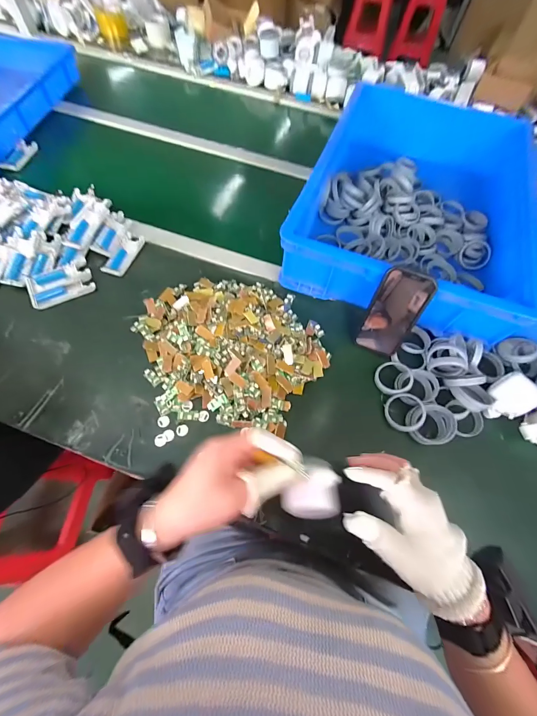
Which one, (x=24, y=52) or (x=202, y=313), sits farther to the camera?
(x=24, y=52)

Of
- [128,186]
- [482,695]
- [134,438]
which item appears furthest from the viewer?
[128,186]

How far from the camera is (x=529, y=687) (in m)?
0.277

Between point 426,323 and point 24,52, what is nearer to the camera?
point 426,323

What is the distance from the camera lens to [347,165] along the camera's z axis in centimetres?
75.7

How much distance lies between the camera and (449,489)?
0.516m

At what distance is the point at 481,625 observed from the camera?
0.272 meters

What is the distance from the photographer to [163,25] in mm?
1142

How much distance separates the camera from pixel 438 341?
0.516m

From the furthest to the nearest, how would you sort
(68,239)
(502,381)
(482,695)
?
1. (68,239)
2. (502,381)
3. (482,695)

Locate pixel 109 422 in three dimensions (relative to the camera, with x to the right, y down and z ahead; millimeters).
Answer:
(-242, 98, 447)

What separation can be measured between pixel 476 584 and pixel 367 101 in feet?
3.214

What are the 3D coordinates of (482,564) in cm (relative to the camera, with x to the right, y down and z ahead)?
(22.3, 21.5, 30.5)

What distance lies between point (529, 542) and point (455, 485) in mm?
112

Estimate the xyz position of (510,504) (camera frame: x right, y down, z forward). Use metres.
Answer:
(0.383, 0.233, 0.466)

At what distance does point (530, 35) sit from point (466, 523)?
2149mm

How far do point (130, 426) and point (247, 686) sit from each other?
33.6cm

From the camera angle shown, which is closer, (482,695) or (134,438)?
(482,695)

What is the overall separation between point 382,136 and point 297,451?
2.969 ft

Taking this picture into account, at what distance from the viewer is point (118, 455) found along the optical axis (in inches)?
16.48

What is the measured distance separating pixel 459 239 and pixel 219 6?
1313mm

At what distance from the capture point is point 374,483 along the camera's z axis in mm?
313

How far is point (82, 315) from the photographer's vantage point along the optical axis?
0.528 m
